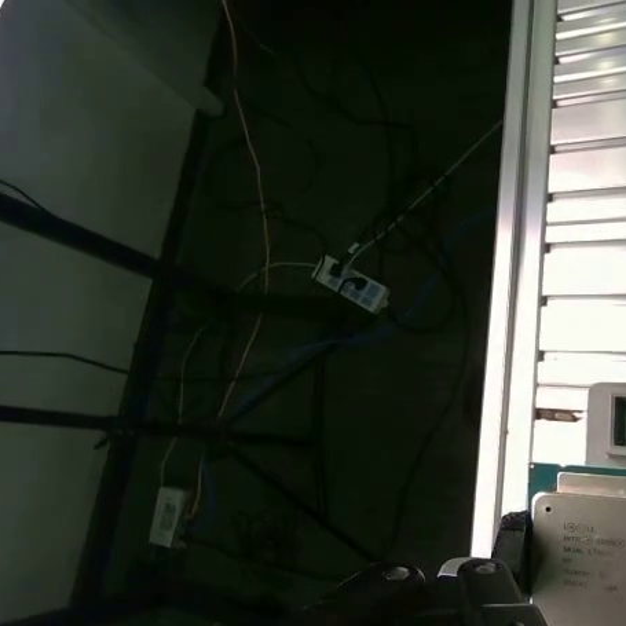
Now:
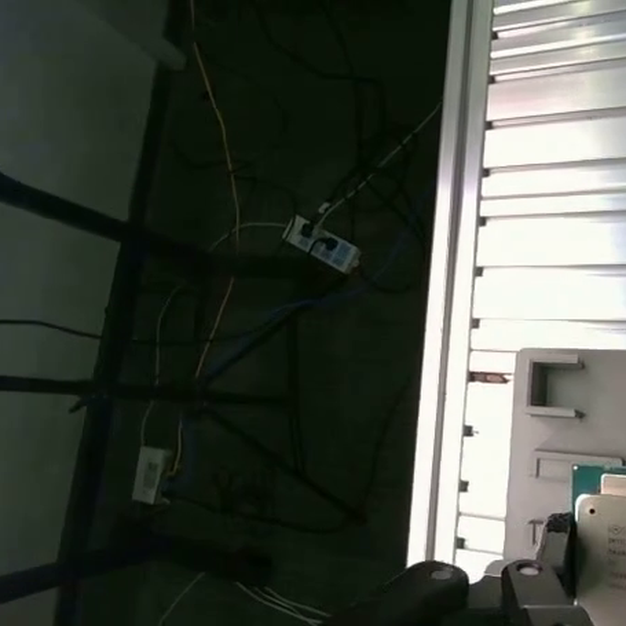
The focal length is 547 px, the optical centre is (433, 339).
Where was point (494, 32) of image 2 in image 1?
[556, 57]
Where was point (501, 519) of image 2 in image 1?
hidden
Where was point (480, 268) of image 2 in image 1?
[545, 298]
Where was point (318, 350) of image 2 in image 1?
[345, 390]
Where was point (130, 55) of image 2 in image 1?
[170, 102]
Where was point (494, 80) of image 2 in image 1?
[557, 105]
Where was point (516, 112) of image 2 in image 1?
[581, 136]
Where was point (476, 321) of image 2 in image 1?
[542, 353]
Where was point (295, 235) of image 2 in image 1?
[324, 275]
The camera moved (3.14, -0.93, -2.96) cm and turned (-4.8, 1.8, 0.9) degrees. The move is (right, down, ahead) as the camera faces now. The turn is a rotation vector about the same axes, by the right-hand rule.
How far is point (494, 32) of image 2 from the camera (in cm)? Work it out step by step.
Match in image 1: (556, 57)
Lens distortion: small
Corrected for the turn = (556, 57) rotated by (4.8, -1.8, -0.9) degrees = (539, -4)
Disparity in x = 539 - 494 = 45 px
Pixels from centre = 539 - 433 = 106 px
Depth = (focal length × move right - pixels from centre × move ahead) / disparity = (547 × 3.14 - 106 × (-2.96)) / 45 = (1717.58 - (-313.76)) / 45 = 2031.34 / 45 = 45.1 cm
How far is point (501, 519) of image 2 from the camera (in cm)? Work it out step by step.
Match in image 1: hidden, so can't triangulate
Depth by eye ≈ 37.9 cm
